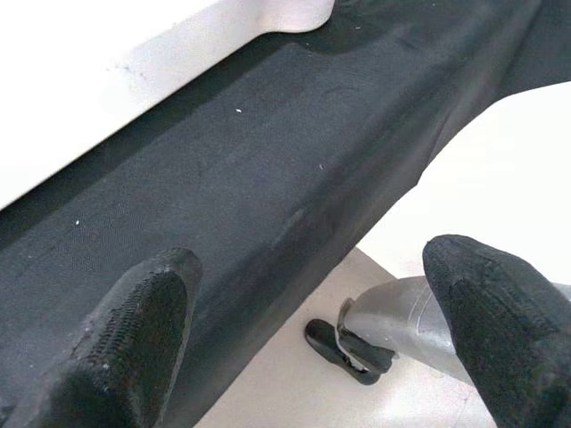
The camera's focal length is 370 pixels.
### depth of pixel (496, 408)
Roughly 7.2 cm.

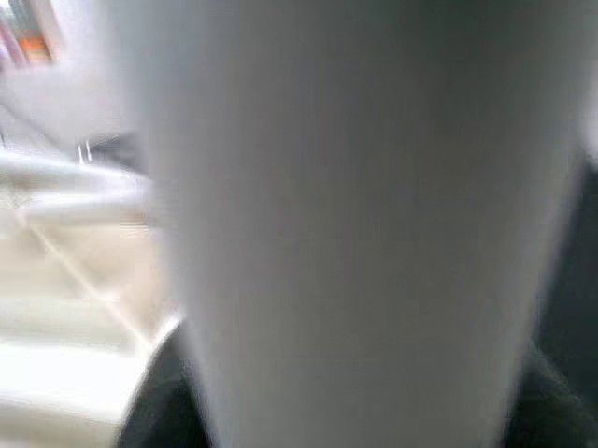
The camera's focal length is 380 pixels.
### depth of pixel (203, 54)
Roughly 4.2 cm.

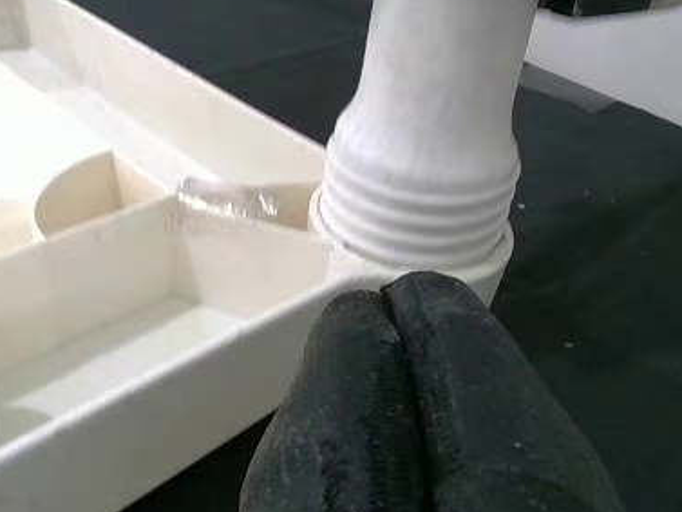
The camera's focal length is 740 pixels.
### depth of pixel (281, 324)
Roughly 18.0 cm.

